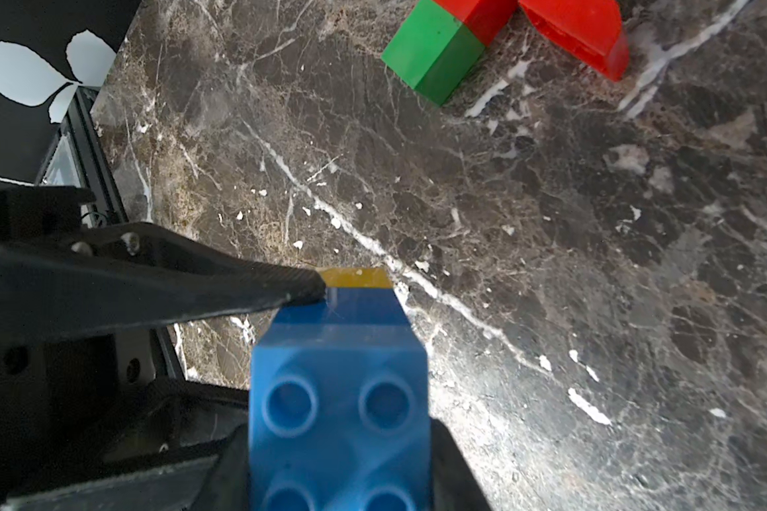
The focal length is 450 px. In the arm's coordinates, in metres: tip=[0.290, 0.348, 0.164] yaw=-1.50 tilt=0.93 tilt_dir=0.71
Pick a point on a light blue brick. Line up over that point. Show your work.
Light blue brick: at (339, 469)
Spot straight below the gripper: (334, 444)
Gap right in the picture: about 0.012 m
Gap up in the picture: about 0.001 m
Picture right, in the arm's axes = (cos(yaw), sin(yaw)) = (cos(-1.50), sin(-1.50)) = (0.071, -0.997)
Picture up, in the arm's axes = (-sin(yaw), cos(yaw)) = (0.997, 0.071)
Move = gap right * picture right + gap up * picture up = 0.012 * (0.071, -0.997) + 0.001 * (0.997, 0.071) = (0.002, -0.012) m
Target = tip + move = (0.290, 0.348) + (0.002, -0.012) = (0.292, 0.336) m
Distance to move = sqrt(0.002^2 + (-0.012)^2) = 0.012 m
Lined up before moving (within 0.02 m)? 0.012 < 0.02, so yes
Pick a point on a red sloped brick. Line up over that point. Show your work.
Red sloped brick: at (572, 16)
Spot straight below the gripper: (334, 444)
Gap right in the picture: about 0.040 m
Gap up in the picture: about 0.139 m
Picture right, in the arm's axes = (cos(yaw), sin(yaw)) = (cos(-1.50), sin(-1.50)) = (0.071, -0.997)
Picture up, in the arm's axes = (-sin(yaw), cos(yaw)) = (0.997, 0.071)
Move = gap right * picture right + gap up * picture up = 0.040 * (0.071, -0.997) + 0.139 * (0.997, 0.071) = (0.141, -0.030) m
Target = tip + move = (0.290, 0.348) + (0.141, -0.030) = (0.431, 0.318) m
Distance to move = sqrt(0.141^2 + (-0.030)^2) = 0.144 m
Lined up before moving (within 0.02 m)? 0.144 >= 0.02, so no
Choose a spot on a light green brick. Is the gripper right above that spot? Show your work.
Light green brick: at (435, 47)
Spot straight below the gripper: (334, 444)
Gap right in the picture: about -0.023 m, ignoring height (the point only appears right of the landing spot because of the viewpoint)
Gap up in the picture: about 0.148 m
Picture right, in the arm's axes = (cos(yaw), sin(yaw)) = (cos(-1.50), sin(-1.50)) = (0.071, -0.997)
Picture up, in the arm's axes = (-sin(yaw), cos(yaw)) = (0.997, 0.071)
Move = gap right * picture right + gap up * picture up = -0.023 * (0.071, -0.997) + 0.148 * (0.997, 0.071) = (0.146, 0.033) m
Target = tip + move = (0.290, 0.348) + (0.146, 0.033) = (0.436, 0.381) m
Distance to move = sqrt(0.146^2 + 0.033^2) = 0.150 m
Lined up (within 0.02 m)? 0.150 >= 0.02, so no
